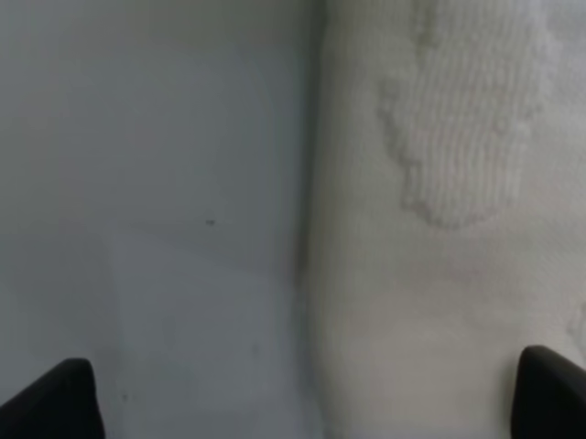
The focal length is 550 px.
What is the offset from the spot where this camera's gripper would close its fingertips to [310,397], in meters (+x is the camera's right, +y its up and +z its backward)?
(0.000, -0.011, -0.012)

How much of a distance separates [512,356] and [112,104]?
100 millimetres

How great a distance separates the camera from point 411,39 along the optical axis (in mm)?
101

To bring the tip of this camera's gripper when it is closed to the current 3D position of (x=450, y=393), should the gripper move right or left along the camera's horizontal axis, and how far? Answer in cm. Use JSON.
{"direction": "right", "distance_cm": 3.1}

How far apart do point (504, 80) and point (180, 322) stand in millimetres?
85

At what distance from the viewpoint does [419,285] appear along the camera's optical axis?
0.380 ft

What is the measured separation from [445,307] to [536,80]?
48mm

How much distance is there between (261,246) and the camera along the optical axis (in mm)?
120

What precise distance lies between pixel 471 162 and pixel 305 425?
73 millimetres

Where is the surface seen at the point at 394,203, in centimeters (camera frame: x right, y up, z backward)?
(2.1, 0.4, -11.0)

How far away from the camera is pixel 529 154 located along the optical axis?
0.108 meters

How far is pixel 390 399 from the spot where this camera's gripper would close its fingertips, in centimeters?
1.9

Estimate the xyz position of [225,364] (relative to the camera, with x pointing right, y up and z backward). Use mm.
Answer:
(-15, -33, -130)

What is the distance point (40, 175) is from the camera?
11.6 cm

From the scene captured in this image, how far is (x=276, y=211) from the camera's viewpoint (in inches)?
4.63

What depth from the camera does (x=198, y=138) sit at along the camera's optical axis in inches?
4.45

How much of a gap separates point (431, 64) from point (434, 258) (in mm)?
39

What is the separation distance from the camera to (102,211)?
11.9 cm

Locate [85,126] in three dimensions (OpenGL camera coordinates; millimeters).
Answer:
(-42, 20, -113)

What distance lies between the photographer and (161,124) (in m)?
0.112

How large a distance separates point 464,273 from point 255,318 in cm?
4.7
